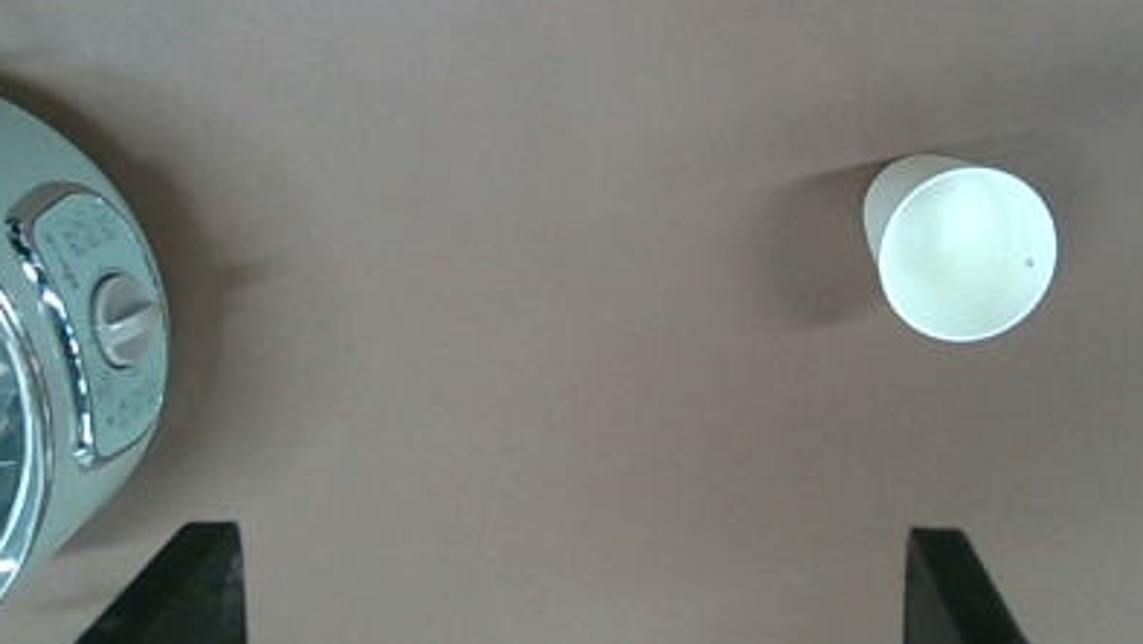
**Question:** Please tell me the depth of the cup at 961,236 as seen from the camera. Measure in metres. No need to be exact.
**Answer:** 0.48

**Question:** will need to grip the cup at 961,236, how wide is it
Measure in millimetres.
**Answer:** 80

